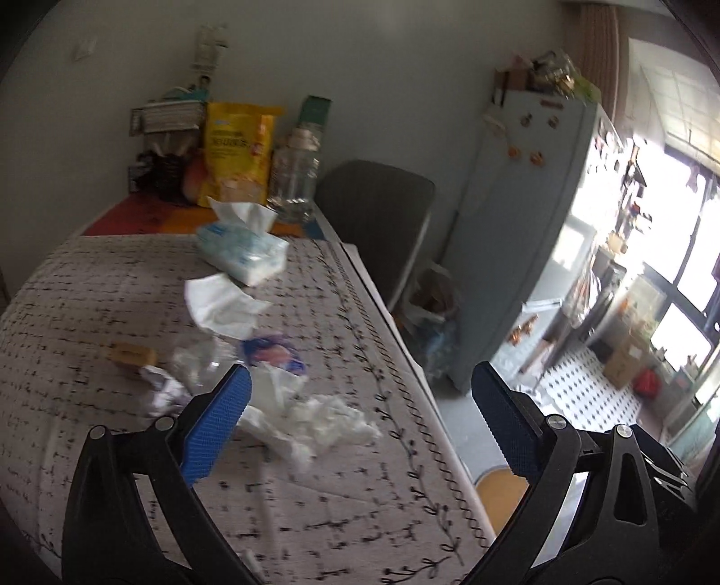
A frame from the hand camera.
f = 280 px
The photo places the surface at 589,287 at a depth of 117.4 cm.
The photo places the surface at 528,108 at a depth of 78.6 cm.
The photo places the surface at 454,140 at a depth of 102.8 cm.
The photo places the surface at 533,276 at a depth of 89.7 cm.
The photo places the surface at 183,186 at a depth of 61.0 cm.
The photo places the surface at 229,396 at a depth of 8.7 cm.
